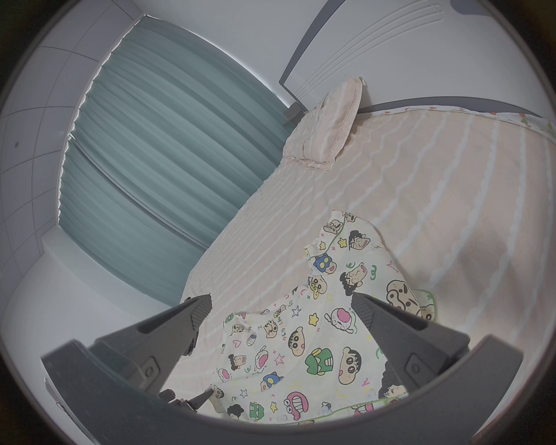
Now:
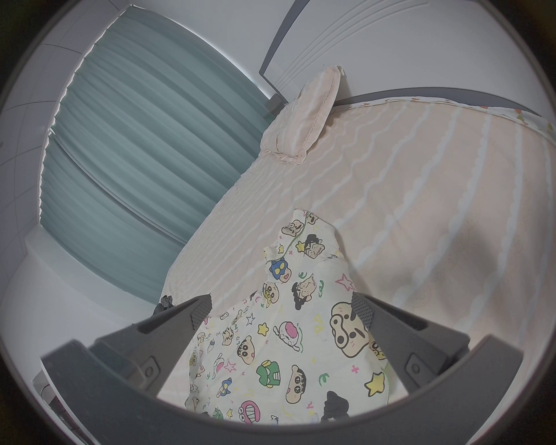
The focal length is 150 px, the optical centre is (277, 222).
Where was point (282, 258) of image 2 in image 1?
[325, 254]
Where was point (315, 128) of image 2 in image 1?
[341, 135]
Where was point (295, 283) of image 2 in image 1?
[343, 273]
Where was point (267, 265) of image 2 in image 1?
[311, 260]
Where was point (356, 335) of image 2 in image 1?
[411, 303]
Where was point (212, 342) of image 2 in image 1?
[253, 336]
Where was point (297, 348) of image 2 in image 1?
[351, 331]
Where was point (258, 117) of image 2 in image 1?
[277, 125]
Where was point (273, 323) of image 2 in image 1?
[323, 312]
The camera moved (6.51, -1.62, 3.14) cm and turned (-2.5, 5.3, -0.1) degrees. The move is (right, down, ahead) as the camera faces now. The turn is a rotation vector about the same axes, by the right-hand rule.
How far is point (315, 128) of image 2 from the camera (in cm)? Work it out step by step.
Match in image 1: (341, 135)
Lens distortion: too large to triangulate
Depth ≈ 48.9 cm
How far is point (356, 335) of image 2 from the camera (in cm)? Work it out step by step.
Match in image 1: (411, 303)
Lens distortion: too large to triangulate
Depth ≈ 10.4 cm
